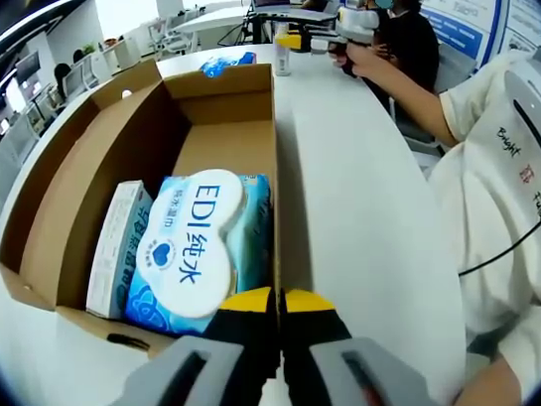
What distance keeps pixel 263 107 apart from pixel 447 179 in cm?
29.6

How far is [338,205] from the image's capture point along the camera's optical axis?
21.5 cm

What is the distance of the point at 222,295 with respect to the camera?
10.8 centimetres

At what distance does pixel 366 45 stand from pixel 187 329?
489 mm

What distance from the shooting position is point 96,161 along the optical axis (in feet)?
0.459

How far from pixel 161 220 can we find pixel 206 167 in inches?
4.88

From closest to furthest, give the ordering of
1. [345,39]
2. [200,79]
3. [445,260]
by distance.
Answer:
[445,260] → [200,79] → [345,39]

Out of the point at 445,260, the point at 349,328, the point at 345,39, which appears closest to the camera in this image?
the point at 349,328

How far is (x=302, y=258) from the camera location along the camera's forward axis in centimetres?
18.6

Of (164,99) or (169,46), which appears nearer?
(164,99)

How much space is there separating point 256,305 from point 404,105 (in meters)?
0.452

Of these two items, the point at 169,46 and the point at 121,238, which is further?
the point at 169,46

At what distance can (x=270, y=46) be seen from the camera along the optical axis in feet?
1.775

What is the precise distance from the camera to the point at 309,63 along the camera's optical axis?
441mm

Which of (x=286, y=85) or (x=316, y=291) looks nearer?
(x=316, y=291)

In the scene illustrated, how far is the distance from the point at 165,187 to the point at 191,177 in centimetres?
2.8

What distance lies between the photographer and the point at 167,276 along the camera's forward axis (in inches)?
4.49

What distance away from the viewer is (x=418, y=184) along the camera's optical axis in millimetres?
227

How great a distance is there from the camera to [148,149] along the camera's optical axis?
0.684 ft

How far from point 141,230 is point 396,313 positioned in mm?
241

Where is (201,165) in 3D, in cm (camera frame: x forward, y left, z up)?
(24.9, 8.7, 4.7)

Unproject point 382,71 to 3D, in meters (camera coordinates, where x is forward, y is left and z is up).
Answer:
(0.315, -0.225, 0.261)

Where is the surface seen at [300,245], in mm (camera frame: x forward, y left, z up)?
(193, -28, -40)
